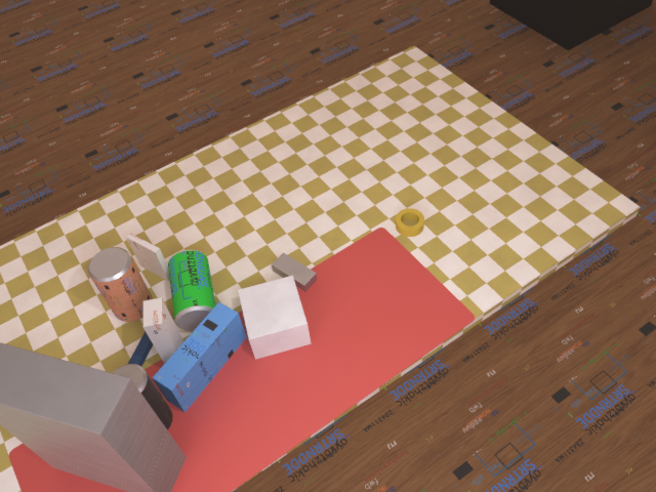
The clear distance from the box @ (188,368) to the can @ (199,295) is 0.013 meters.
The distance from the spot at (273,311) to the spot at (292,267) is 0.123 meters.
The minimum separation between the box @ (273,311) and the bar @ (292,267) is 0.016 meters.
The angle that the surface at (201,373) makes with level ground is 90 deg.
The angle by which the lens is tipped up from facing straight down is 38 deg.
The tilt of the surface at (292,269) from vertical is 90 deg.
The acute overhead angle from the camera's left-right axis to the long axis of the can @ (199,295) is 76 deg.
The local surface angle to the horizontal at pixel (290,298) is 0 deg.
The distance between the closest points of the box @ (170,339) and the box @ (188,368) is 0.010 meters.
